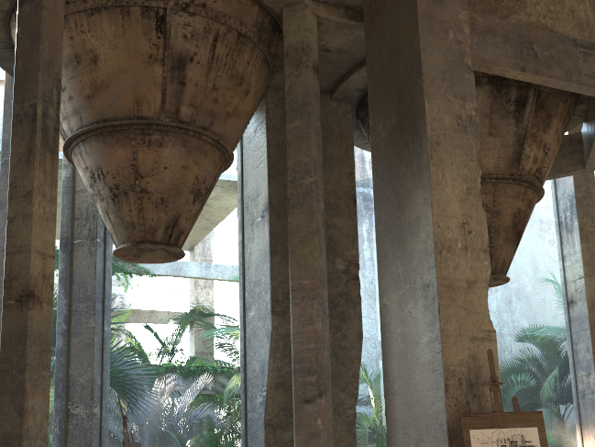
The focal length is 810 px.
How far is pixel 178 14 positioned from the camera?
8891 millimetres

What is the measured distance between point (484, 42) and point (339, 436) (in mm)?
5344

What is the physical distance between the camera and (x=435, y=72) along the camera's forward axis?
804 centimetres

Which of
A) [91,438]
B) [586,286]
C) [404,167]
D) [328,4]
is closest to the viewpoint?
[404,167]

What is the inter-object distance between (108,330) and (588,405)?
28.3m

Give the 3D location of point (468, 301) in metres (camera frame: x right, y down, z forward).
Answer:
(1.60, 0.73, 7.41)

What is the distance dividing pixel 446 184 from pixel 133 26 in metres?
3.76

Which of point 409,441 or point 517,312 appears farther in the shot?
point 517,312

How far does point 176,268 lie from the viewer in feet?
158

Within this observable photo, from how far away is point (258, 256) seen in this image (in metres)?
11.0

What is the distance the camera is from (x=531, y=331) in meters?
52.4

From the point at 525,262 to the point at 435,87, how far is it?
53998 mm

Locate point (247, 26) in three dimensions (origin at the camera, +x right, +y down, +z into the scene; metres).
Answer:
(-0.56, -2.22, 9.38)

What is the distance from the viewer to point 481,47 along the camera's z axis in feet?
31.5

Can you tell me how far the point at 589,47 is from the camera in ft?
34.1

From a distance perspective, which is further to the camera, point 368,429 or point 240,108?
point 368,429

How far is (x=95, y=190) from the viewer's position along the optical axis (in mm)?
9325

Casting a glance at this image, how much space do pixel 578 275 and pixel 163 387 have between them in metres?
31.1

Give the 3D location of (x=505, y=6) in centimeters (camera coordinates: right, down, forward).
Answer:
(261, -270, 1029)

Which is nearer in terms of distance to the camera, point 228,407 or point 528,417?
point 528,417

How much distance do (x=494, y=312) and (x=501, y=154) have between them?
158 ft

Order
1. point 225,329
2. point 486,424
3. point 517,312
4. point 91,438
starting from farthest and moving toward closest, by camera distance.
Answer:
point 517,312 → point 225,329 → point 91,438 → point 486,424

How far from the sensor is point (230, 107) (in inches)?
374
